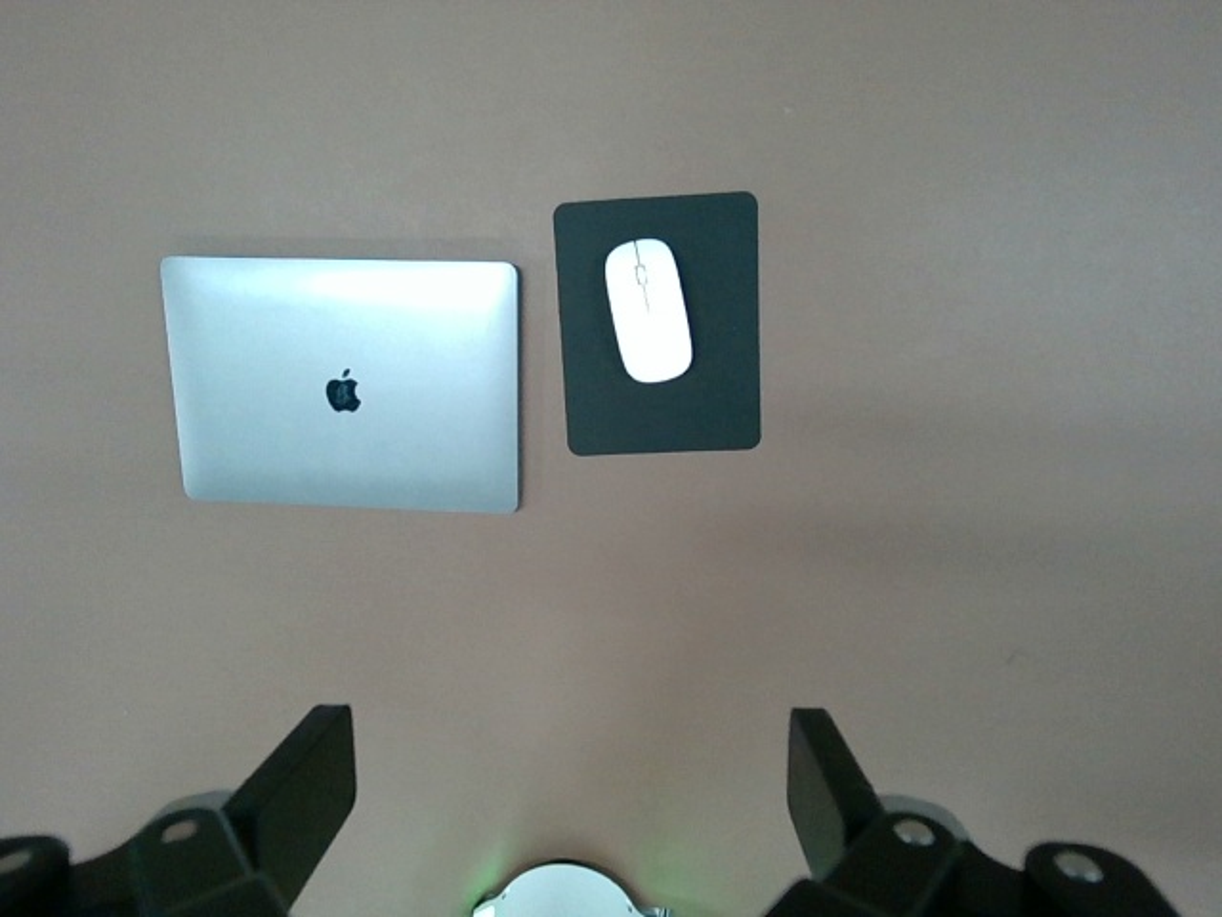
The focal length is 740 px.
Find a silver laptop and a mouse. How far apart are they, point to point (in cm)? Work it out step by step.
Silver laptop: pixel (340, 383), depth ≈ 63.2 cm
Mouse: pixel (642, 272), depth ≈ 58.5 cm
Difference across the image ≈ 26.9 cm
Depth difference = 63.2 − 58.5 = 4.7 cm
Straight-line distance = √(difference across the image² + depth difference²) = √(26.9² + 4.7²) = 27.3 cm
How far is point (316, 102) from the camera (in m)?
0.590
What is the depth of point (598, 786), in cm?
71.0
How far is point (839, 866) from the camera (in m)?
0.096
